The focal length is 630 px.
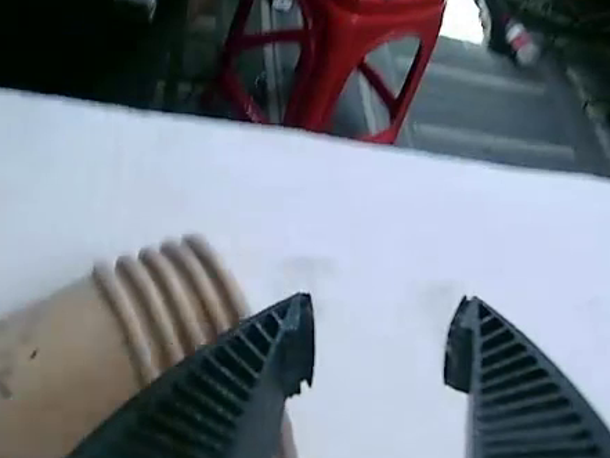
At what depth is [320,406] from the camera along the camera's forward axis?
21.9cm

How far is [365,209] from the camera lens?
0.28m

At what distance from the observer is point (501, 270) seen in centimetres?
27.5

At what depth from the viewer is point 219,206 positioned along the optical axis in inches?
10.04

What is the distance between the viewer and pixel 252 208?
259mm

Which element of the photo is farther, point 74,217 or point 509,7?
point 509,7

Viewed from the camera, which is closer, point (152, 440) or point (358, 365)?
point (152, 440)

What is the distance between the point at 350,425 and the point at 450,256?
91 millimetres

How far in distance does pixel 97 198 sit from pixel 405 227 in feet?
0.42

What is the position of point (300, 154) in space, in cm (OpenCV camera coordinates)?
(-0.2, -3.4, 28.0)

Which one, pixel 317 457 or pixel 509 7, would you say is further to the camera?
pixel 509 7

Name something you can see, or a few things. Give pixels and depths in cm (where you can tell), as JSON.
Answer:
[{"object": "red stool", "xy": [342, 33], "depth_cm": 93.8}, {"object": "cup rims", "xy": [169, 292]}]

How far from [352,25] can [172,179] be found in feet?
2.42

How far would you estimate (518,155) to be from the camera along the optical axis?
139.1 cm

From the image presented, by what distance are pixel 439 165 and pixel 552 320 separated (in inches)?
3.51

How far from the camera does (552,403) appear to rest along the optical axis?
9.6cm

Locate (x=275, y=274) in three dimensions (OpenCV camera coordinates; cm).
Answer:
(-1.1, 1.8, 24.4)

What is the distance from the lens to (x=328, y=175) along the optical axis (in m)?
0.28
